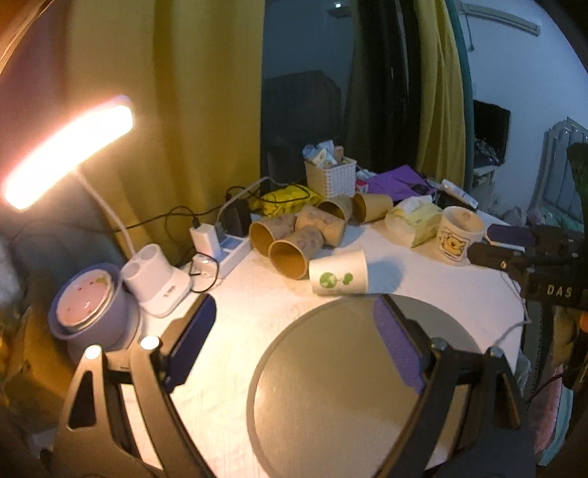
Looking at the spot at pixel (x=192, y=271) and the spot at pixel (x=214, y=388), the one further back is the spot at pixel (x=192, y=271).
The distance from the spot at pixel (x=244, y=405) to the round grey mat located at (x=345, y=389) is 11.7 centimetres.
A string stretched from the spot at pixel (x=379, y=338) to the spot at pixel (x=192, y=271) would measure 34.0 centimetres.
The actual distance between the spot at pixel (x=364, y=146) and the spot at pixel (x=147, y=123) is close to 110.2 centimetres.
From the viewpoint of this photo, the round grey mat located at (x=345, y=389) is 21.0 centimetres away.
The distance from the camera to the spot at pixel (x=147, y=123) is 27.1 centimetres.
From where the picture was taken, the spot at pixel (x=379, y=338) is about 26.3 centimetres away.
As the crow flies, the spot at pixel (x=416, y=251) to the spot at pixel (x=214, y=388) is 41.5 centimetres.
